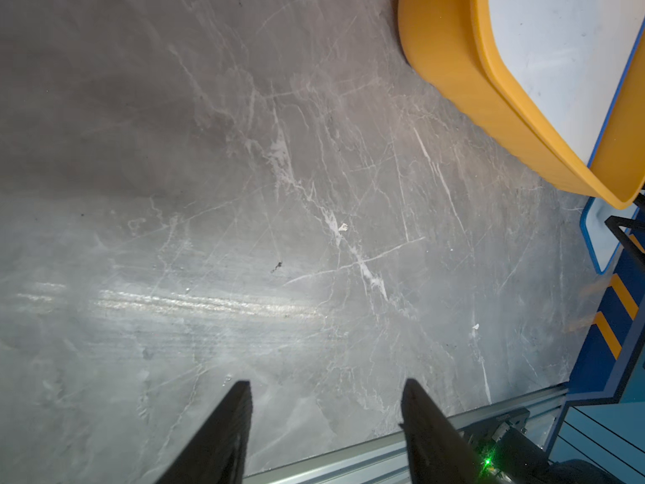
What depth would a depth sensor at the camera report for the surface at x=38, y=93, in meters? Answer in a sentence.
Answer: I'd estimate 0.115 m.
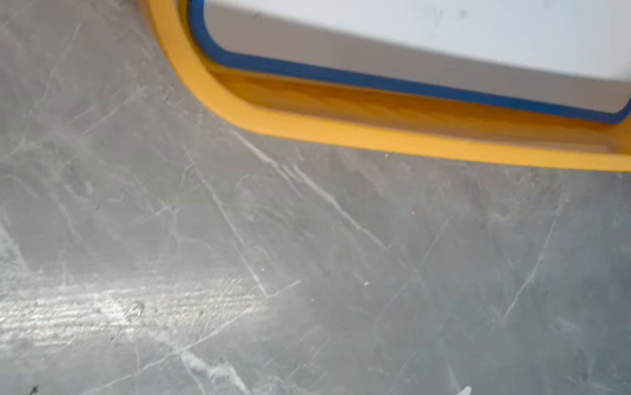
What depth would a depth sensor at the camera report for the surface at x=622, y=107, in meters? Answer in a sentence.
Answer: I'd estimate 0.355 m.
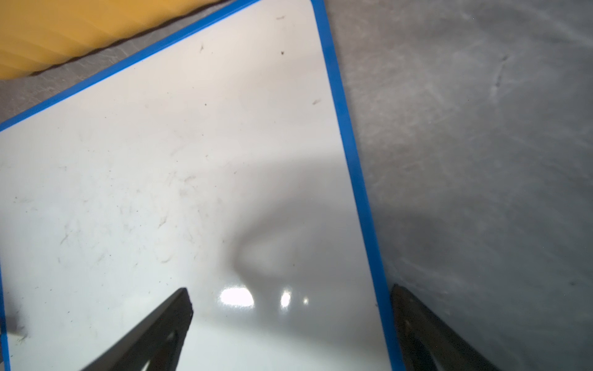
What depth would a depth sensor at the camera report for the surface at x=157, y=180, in meters? Answer in a sentence.
Answer: I'd estimate 0.135 m.
